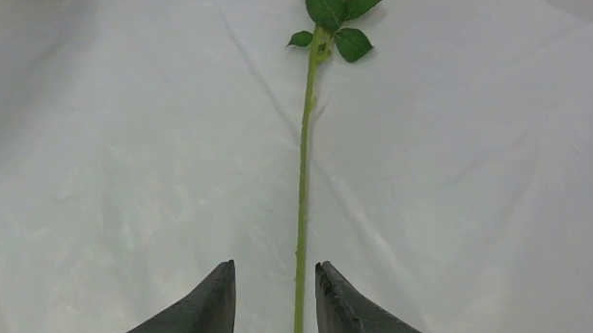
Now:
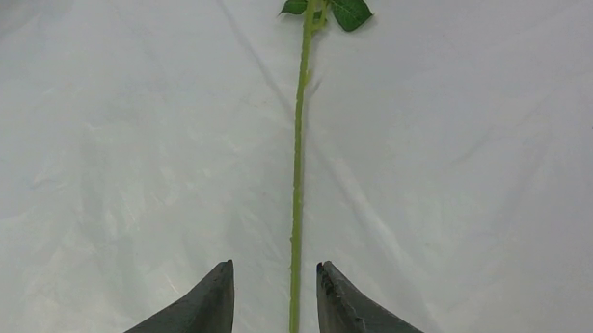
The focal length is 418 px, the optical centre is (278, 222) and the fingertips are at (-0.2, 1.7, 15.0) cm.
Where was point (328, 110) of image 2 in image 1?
[332, 134]
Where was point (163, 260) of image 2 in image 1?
[176, 271]
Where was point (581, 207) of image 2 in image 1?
[570, 225]
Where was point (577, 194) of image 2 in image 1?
[564, 214]
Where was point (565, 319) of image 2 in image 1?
[558, 327]
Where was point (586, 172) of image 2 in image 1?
[573, 193]
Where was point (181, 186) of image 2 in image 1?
[194, 203]
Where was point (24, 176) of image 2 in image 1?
[50, 192]
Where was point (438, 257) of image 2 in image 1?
[433, 271]
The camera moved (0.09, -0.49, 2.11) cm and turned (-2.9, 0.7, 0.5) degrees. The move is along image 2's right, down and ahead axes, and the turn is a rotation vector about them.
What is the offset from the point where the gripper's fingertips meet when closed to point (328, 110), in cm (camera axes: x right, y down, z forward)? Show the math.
Same point in image 1: (332, 134)
Lens distortion: small
Without the rotation = (332, 134) rotated by (2.9, -0.7, -0.5) degrees = (327, 111)
Parallax in x = 327 - 328 = -1 px, too small to triangulate
Estimated depth ≈ 31.3 cm
Right of the camera = (x - centre x) * depth / focal length = (328 - 278) * 31.3 / 418 = 3.7 cm
Down from the camera = (y - centre y) * depth / focal length = (110 - 222) * 31.3 / 418 = -8.4 cm
Offset = (right, down, depth) - fingertips = (3.7, -8.4, 31.3) - (-0.2, 1.7, 15.0) = (3.9, -10.1, 16.3) cm
Between the fingers? no
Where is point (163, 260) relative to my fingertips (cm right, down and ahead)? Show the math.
Same point in image 1: (176, 271)
Lens distortion: small
Without the rotation = (176, 271) rotated by (2.9, -0.7, -0.5) degrees = (171, 251)
Parallax in y = 251 - 260 = -9 px, too small to triangulate
Estimated depth ≈ 28.4 cm
Right of the camera = (x - centre x) * depth / focal length = (163 - 278) * 28.4 / 418 = -7.8 cm
Down from the camera = (y - centre y) * depth / focal length = (260 - 222) * 28.4 / 418 = 2.6 cm
Offset = (right, down, depth) - fingertips = (-7.8, 2.6, 28.4) - (-0.2, 1.7, 15.0) = (-7.6, 0.9, 13.4) cm
Between the fingers? no
